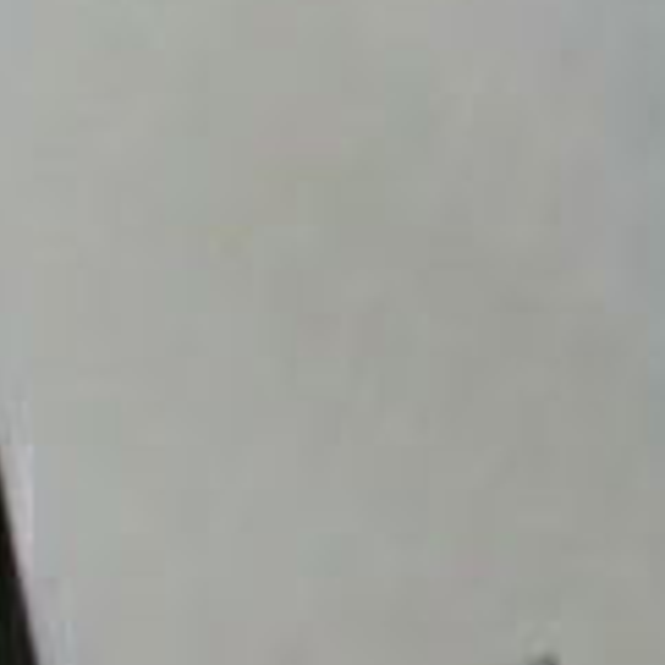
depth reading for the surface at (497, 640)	0.076 m
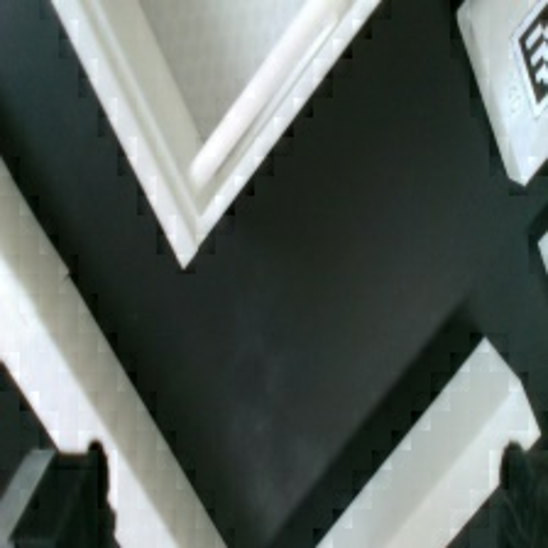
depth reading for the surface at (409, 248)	0.195 m
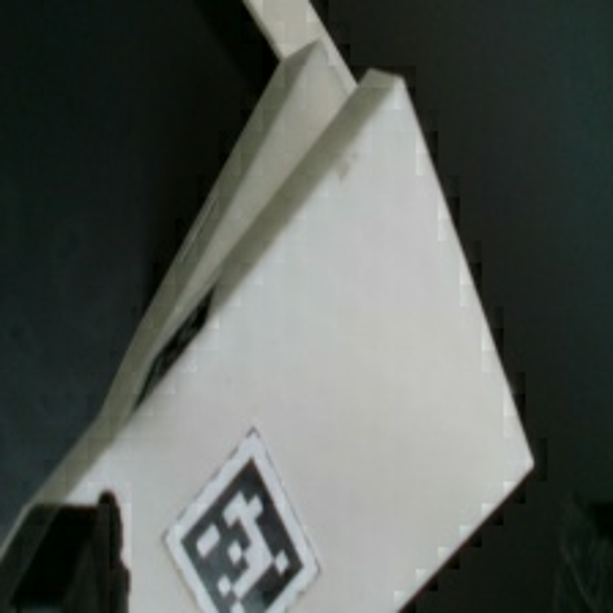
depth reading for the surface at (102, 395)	0.263 m
